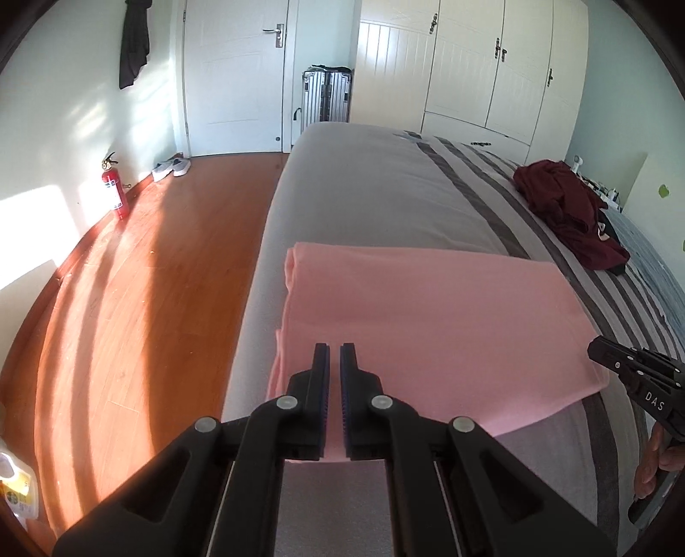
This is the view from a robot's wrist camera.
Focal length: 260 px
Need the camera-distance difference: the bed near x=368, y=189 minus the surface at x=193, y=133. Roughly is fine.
My estimate is -125 cm.

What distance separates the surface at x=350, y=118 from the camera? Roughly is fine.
About 118 cm from the camera.

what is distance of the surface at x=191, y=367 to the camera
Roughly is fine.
It's about 60 cm away.

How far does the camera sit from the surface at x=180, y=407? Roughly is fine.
About 52 cm.

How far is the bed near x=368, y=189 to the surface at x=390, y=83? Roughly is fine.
About 112 cm.

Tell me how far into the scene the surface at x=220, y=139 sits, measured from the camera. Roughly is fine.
I'd estimate 167 cm.

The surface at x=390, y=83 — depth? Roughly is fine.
The camera is 104 cm from the surface at x=390, y=83.

